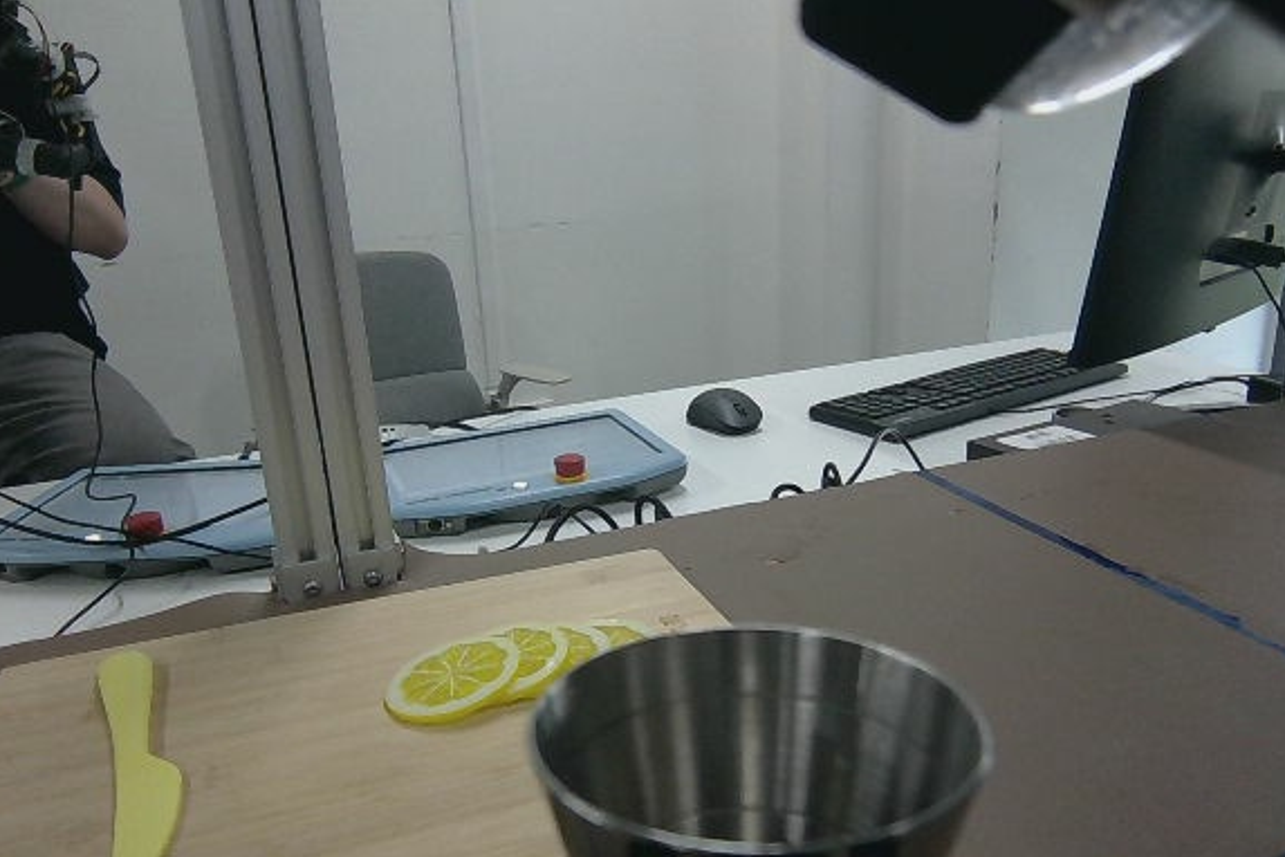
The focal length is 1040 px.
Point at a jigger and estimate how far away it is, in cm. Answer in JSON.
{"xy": [763, 786], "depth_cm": 13.4}
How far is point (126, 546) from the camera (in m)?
0.873
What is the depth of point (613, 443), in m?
1.093
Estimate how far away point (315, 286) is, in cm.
52.4
